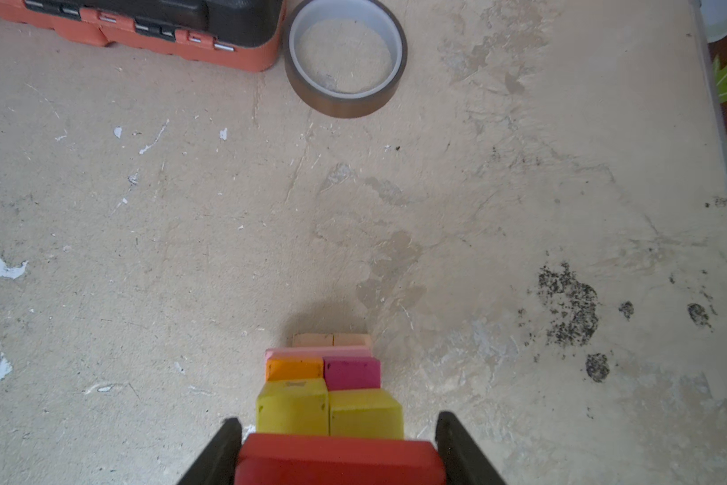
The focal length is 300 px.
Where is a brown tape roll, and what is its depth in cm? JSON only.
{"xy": [337, 104], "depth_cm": 21.6}
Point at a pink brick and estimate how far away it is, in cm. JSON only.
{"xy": [349, 372], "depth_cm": 15.3}
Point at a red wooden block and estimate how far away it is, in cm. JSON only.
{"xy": [310, 483], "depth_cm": 8.1}
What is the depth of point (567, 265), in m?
0.22
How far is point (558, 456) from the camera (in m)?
0.20
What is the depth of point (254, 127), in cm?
21.9
